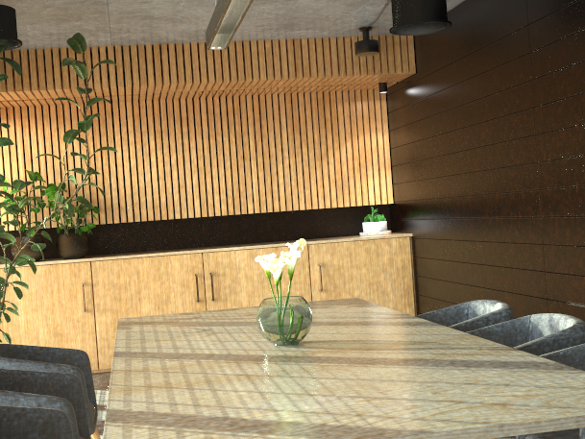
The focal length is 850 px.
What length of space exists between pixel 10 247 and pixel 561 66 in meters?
6.56

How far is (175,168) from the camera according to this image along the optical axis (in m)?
10.1

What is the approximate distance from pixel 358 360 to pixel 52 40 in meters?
5.84

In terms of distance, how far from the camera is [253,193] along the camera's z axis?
10336 mm

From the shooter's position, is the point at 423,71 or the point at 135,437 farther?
the point at 423,71

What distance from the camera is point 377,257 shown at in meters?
9.96

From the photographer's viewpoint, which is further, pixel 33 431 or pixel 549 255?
pixel 549 255

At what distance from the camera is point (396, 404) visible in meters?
2.94

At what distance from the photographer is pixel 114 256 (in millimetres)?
9373

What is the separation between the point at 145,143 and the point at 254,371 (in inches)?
263

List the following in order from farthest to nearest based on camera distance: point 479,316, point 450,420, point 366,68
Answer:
point 366,68, point 479,316, point 450,420

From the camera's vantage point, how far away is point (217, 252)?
9.60 metres

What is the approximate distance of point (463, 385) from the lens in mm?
3180

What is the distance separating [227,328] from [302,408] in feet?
7.69

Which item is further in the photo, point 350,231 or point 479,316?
point 350,231

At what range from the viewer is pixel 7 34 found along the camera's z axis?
637 cm

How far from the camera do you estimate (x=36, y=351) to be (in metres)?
5.35

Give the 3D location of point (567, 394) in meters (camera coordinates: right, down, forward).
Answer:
(0.94, 0.60, 2.94)

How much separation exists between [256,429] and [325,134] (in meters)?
7.94

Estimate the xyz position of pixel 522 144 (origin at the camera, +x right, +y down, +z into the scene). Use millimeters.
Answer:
(1902, -621, 7131)

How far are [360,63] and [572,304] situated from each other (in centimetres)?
396

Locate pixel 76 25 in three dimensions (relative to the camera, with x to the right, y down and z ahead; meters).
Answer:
(-2.01, -1.80, 7.87)

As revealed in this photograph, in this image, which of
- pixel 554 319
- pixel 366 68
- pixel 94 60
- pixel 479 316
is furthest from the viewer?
pixel 366 68
